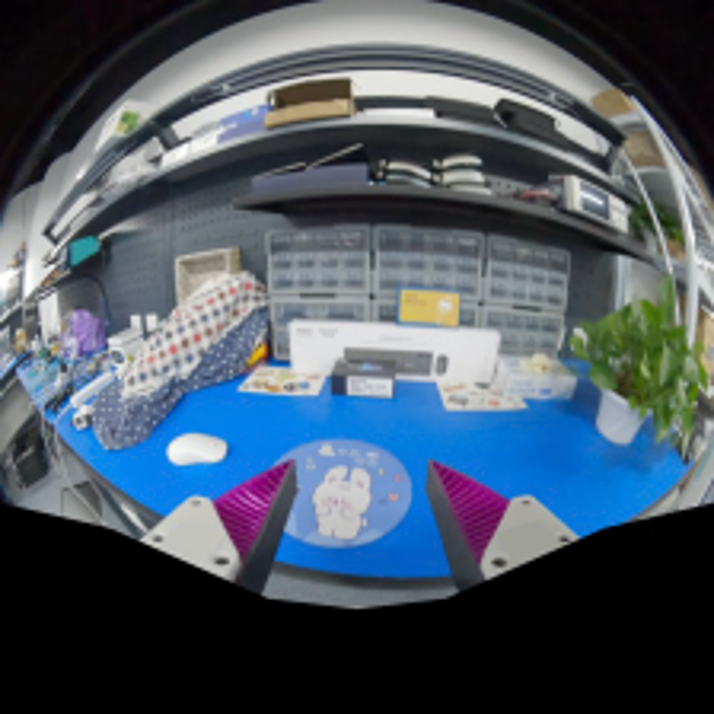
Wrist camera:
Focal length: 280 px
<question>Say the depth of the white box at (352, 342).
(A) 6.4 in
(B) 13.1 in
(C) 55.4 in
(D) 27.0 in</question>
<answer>D</answer>
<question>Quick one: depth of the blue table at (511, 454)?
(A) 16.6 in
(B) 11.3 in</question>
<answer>A</answer>
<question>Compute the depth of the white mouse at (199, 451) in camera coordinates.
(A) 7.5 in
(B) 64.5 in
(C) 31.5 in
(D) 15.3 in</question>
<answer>D</answer>
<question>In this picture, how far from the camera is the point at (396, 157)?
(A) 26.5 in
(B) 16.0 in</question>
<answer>A</answer>
